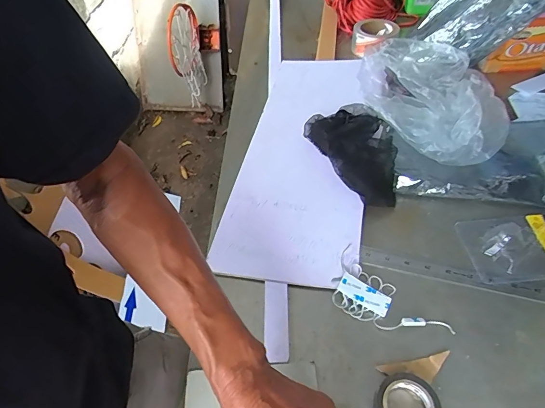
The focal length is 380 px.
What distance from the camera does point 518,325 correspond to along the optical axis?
43.0 cm

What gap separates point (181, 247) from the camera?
349 millimetres

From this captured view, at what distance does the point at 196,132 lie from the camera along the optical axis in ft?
6.463

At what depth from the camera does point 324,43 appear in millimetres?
896

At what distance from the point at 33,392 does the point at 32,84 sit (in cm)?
19.4

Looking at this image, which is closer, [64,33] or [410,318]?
[64,33]

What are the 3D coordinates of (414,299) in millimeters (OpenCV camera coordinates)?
(172, 116, 459)

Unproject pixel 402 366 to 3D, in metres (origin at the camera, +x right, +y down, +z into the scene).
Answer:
(0.140, 0.176, 0.407)

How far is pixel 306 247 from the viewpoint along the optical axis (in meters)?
0.514

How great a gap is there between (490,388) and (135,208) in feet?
1.316

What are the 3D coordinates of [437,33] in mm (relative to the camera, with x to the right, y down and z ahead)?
(304, -315, 698)

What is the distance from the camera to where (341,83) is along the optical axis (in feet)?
2.407

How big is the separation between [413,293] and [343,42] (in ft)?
2.349

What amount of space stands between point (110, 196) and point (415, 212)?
42.1cm

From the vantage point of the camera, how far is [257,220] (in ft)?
1.804

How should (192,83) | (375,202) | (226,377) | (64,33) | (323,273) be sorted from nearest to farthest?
(64,33), (226,377), (323,273), (375,202), (192,83)

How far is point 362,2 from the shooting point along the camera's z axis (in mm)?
941

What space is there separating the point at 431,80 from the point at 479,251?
309 mm

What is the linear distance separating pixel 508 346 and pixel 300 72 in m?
0.623

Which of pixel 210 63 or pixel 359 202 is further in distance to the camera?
pixel 210 63

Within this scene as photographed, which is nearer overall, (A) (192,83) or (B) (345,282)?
(B) (345,282)

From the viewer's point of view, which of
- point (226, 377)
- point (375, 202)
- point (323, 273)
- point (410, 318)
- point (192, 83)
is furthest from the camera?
point (192, 83)

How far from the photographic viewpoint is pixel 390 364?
408 mm
